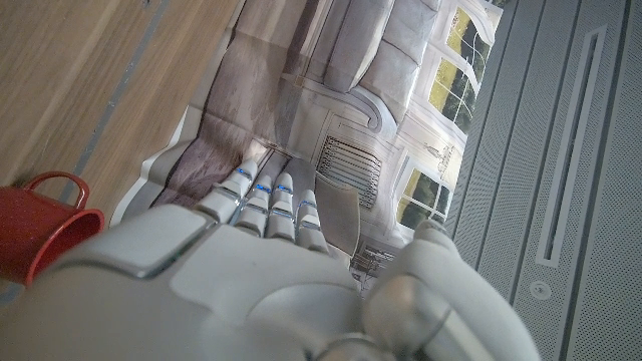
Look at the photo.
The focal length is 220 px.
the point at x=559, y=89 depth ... 48.9in
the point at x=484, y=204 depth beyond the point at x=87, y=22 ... 43.8in
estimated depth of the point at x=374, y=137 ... 24.6in
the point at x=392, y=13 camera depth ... 26.5in
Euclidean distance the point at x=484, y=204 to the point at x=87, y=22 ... 67.9in
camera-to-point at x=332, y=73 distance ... 24.4in
